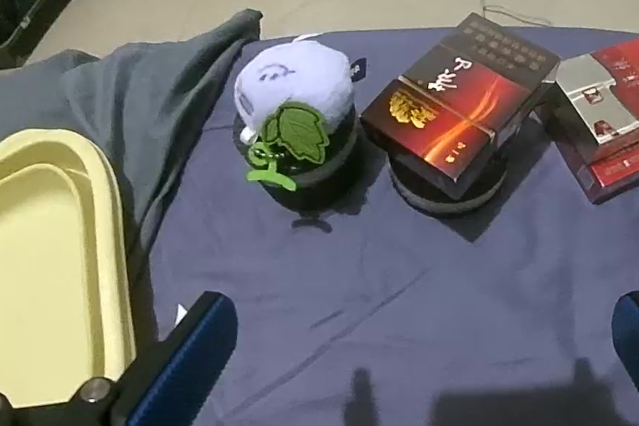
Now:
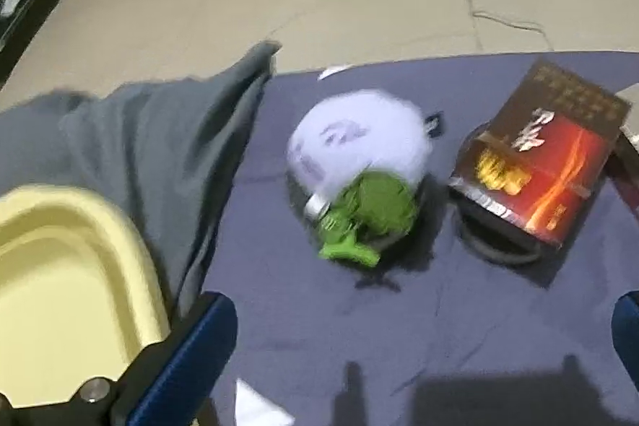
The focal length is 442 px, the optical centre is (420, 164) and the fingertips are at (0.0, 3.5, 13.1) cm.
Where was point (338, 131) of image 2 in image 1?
[271, 70]
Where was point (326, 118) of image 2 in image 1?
[265, 61]
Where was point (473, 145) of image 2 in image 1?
[389, 87]
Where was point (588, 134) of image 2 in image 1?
[505, 82]
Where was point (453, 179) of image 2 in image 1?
[365, 114]
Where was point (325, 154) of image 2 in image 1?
[256, 89]
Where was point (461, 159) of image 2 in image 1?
[377, 99]
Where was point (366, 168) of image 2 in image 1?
[287, 100]
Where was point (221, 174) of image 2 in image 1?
[190, 121]
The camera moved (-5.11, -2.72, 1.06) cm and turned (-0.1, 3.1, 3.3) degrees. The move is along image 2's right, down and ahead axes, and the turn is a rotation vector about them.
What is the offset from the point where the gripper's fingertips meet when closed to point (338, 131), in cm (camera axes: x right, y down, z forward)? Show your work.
Match in image 1: (271, 70)
Lens distortion: too large to triangulate
Estimated depth: about 19.0 cm
Right of the camera = (x - centre x) * depth / focal length = (338 - 420) * 19.0 / 442 = -3.5 cm
Down from the camera = (y - centre y) * depth / focal length = (131 - 164) * 19.0 / 442 = -1.4 cm
From the fingertips = (right, down, depth) - fingertips = (-3.5, -1.4, 19.0) - (0.0, 3.5, 13.1) = (-3.5, -4.9, 5.9) cm
If I closed now, would that point be between the fingertips? no
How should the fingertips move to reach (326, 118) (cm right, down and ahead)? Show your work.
Match in image 1: (265, 61)
Lens distortion: too large to triangulate
Estimated depth: about 19.5 cm
Right of the camera = (x - centre x) * depth / focal length = (326 - 420) * 19.5 / 442 = -4.1 cm
Down from the camera = (y - centre y) * depth / focal length = (118 - 164) * 19.5 / 442 = -2.0 cm
From the fingertips = (right, down, depth) - fingertips = (-4.1, -2.0, 19.5) - (0.0, 3.5, 13.1) = (-4.1, -5.5, 6.4) cm
If I closed now, would that point be between the fingertips? no
